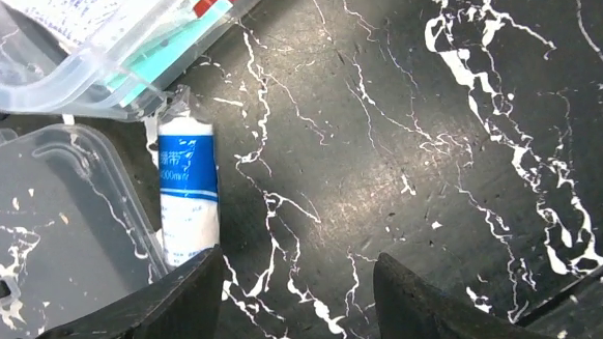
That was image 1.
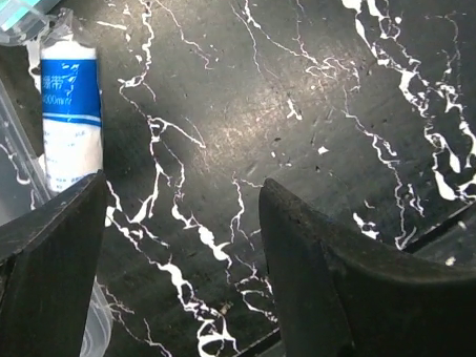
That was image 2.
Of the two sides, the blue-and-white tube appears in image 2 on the left.
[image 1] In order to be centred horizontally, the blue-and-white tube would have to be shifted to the right.
